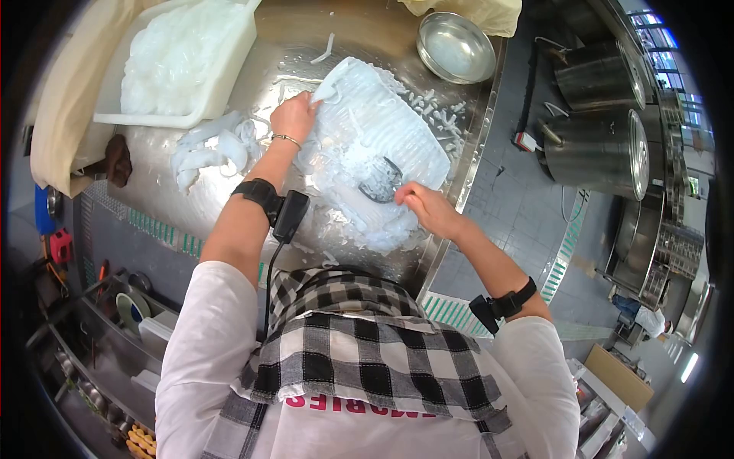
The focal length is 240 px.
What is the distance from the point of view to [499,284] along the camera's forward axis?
1.010 feet

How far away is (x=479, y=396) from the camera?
0.150 m

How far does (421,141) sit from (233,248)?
372 mm

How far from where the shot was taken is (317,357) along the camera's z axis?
165 millimetres

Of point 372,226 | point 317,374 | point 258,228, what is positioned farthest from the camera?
point 372,226

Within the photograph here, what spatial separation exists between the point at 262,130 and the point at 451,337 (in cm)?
44.6

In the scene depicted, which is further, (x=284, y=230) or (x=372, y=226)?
(x=372, y=226)

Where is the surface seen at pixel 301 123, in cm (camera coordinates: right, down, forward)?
(-10.8, -17.7, 35.0)

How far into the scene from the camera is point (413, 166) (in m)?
0.435

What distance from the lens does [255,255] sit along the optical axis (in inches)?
10.34

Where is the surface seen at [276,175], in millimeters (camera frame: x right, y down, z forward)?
(-125, -76, 304)

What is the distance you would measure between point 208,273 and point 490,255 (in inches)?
14.40

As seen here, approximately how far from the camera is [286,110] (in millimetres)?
332

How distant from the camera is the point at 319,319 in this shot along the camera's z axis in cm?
21.6

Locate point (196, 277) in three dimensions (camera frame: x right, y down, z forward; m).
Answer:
(-0.172, 0.048, 0.189)

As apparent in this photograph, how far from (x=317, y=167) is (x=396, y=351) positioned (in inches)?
13.25

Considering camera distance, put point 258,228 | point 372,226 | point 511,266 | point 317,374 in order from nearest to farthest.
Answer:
1. point 317,374
2. point 258,228
3. point 511,266
4. point 372,226

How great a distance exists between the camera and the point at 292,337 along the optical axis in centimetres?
18.8

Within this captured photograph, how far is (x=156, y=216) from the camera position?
0.381 metres

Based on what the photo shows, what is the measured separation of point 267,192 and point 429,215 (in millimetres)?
235

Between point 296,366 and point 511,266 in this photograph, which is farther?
point 511,266

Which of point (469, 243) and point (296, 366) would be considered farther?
point (469, 243)

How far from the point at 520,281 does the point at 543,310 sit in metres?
0.061
